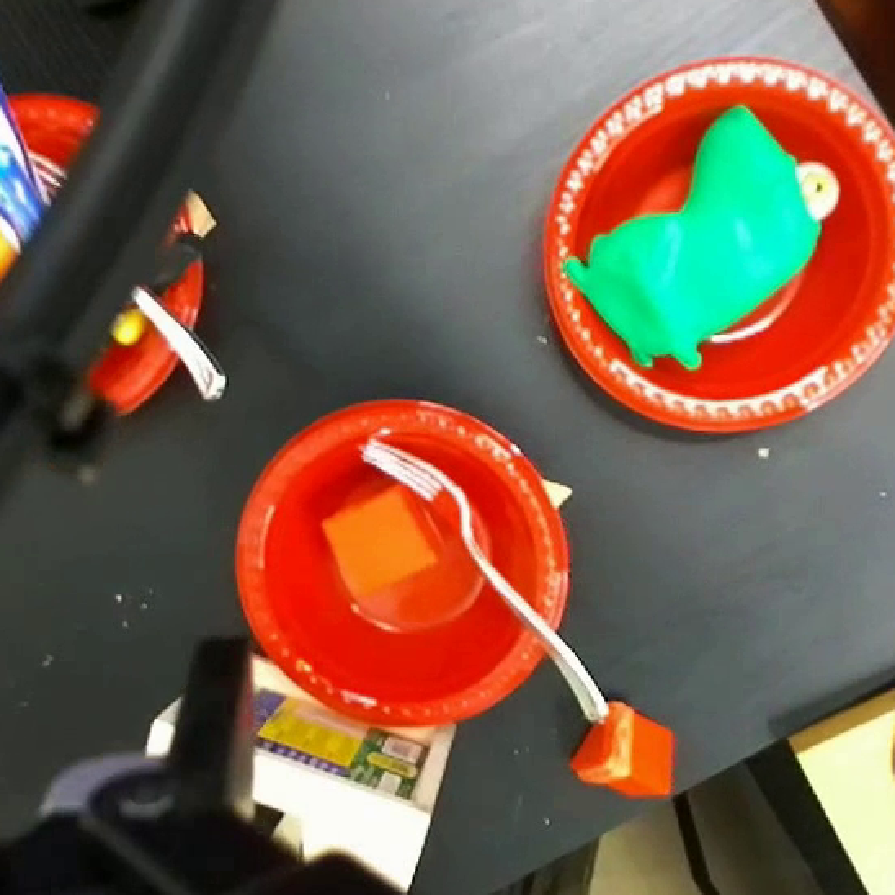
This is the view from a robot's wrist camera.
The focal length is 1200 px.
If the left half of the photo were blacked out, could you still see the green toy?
Yes
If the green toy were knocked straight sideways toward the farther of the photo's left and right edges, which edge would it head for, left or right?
Left
